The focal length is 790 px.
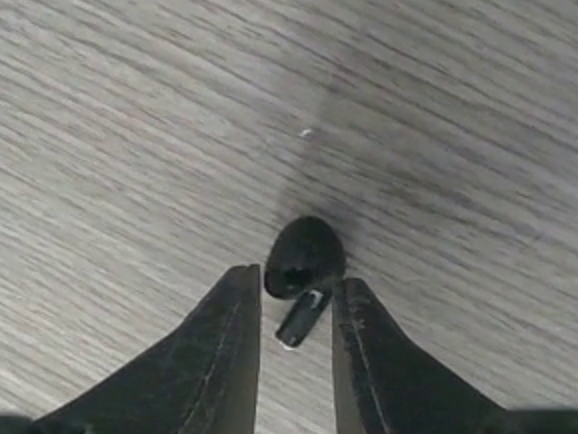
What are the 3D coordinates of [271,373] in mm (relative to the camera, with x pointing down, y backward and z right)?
(36, -179, -4)

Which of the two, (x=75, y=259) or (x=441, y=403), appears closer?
(x=441, y=403)

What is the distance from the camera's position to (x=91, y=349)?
0.191 metres

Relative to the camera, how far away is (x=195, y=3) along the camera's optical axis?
0.155 meters

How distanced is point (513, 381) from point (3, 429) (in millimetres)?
144

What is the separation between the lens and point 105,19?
161mm

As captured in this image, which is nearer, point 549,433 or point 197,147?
point 549,433

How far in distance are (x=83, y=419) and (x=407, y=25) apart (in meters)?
0.097

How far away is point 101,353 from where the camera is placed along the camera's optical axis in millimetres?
191

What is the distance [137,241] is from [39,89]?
0.039m

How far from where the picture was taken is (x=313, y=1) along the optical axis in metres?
0.149

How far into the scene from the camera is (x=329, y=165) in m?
0.159

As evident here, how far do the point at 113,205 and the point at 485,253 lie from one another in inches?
3.21

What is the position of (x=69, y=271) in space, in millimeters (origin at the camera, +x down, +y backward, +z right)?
(13, -185, -51)

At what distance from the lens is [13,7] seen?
6.53 inches

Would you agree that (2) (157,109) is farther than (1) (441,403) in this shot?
Yes

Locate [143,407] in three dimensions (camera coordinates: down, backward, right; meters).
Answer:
(0.020, -0.084, -0.015)

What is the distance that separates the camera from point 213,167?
0.166 metres

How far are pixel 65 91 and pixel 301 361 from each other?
0.079 meters

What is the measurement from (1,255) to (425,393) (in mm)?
132

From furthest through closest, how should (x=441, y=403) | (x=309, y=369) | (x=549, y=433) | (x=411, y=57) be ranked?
(x=309, y=369)
(x=411, y=57)
(x=441, y=403)
(x=549, y=433)

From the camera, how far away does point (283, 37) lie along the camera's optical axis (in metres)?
0.153

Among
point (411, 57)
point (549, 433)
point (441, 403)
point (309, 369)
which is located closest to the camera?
point (549, 433)
